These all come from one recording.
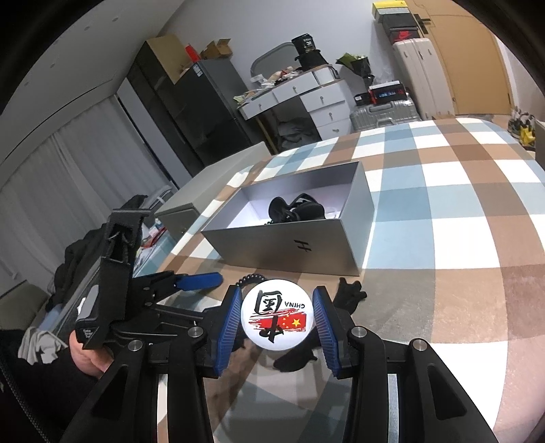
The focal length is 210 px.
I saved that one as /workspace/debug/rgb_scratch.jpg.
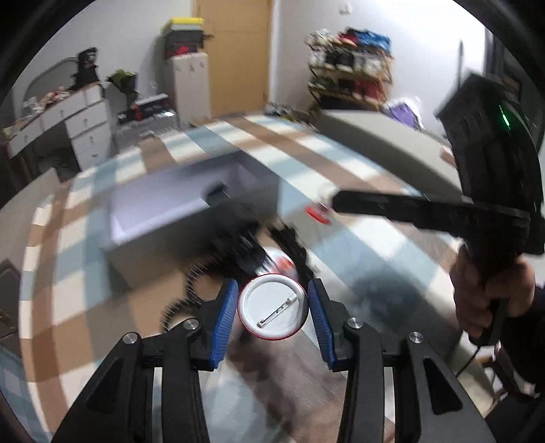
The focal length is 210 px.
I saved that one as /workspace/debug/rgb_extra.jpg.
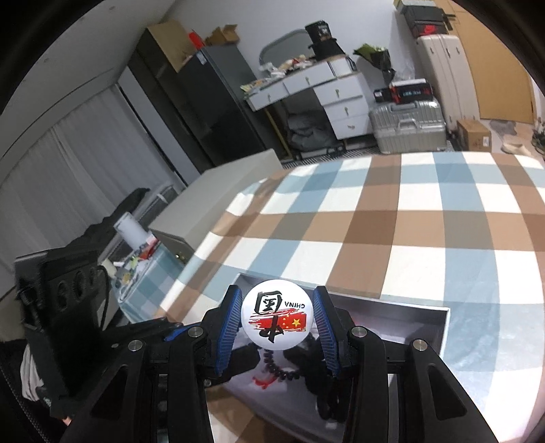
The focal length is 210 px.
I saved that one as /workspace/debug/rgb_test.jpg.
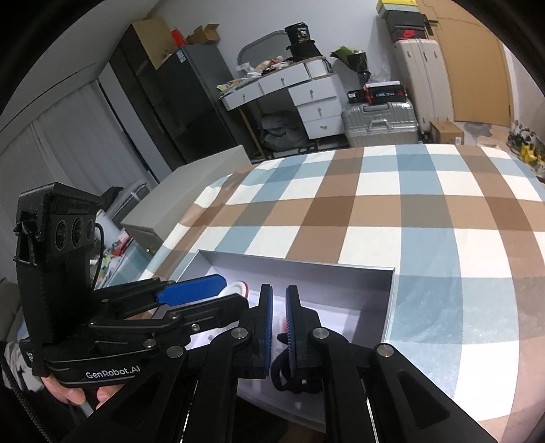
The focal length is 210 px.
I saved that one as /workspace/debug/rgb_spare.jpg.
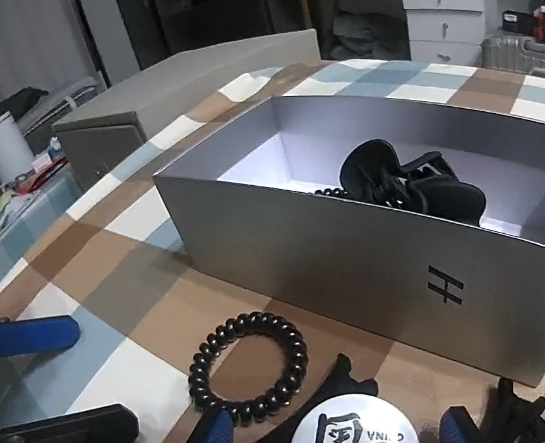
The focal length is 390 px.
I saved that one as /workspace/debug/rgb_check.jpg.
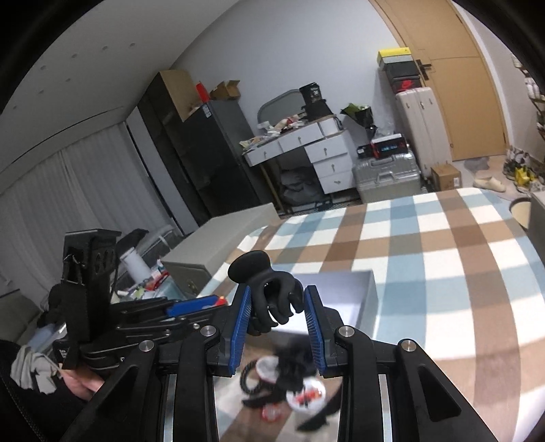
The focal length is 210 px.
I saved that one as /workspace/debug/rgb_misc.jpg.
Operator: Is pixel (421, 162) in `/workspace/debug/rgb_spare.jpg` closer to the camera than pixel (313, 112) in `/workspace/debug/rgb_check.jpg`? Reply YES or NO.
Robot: NO.
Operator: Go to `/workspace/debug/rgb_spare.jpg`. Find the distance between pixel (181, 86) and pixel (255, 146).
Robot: Approx. 39.4 inches.
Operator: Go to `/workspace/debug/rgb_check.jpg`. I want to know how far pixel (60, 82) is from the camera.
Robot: Approx. 111.2 inches.
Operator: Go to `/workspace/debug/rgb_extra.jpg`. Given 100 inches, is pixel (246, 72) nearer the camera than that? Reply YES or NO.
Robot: YES.
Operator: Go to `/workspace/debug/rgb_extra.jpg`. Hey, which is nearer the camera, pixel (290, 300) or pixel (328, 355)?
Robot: Pixel (328, 355).
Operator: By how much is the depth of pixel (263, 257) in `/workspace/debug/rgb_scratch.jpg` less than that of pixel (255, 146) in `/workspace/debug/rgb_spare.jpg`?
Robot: 68.4 inches.
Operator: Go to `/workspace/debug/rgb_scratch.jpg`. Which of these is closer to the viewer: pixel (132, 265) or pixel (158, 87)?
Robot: Pixel (132, 265).
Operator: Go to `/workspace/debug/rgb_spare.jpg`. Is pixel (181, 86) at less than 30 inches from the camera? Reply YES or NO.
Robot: NO.
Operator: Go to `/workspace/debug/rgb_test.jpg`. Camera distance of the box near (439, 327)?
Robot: Approx. 3.5 inches.
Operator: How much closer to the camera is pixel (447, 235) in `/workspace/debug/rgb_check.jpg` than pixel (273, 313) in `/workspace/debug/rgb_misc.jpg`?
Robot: 0.9 inches.
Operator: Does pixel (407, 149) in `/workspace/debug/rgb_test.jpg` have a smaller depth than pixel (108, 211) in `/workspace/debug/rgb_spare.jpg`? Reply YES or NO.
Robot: YES.
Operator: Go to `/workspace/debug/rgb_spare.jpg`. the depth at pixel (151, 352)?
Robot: Approx. 2.8 inches.
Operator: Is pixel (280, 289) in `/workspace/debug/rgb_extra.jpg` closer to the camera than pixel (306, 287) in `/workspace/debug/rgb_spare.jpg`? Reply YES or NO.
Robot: YES.
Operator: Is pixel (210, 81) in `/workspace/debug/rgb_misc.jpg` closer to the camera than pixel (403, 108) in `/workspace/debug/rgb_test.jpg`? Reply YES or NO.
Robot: NO.
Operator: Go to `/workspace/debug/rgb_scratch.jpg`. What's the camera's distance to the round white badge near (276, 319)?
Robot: Approx. 4.2 inches.
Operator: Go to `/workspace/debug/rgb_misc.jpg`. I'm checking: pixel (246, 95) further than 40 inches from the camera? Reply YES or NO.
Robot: YES.
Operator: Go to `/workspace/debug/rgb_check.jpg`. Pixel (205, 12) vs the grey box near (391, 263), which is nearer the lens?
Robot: The grey box near (391, 263).
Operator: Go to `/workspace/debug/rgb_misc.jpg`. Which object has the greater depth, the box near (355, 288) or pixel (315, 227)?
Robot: Pixel (315, 227).
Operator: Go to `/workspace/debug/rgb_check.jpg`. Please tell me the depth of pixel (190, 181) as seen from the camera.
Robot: Approx. 6.5 inches.
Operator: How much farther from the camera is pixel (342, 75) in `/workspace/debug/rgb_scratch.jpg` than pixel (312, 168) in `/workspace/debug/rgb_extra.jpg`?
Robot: 41.2 inches.
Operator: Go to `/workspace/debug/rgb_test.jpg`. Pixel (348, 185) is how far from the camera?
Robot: Approx. 13.3 inches.
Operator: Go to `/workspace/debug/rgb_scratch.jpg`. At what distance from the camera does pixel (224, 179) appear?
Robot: Approx. 22.4 inches.
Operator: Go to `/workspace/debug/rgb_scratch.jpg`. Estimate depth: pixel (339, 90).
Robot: Approx. 49.3 inches.
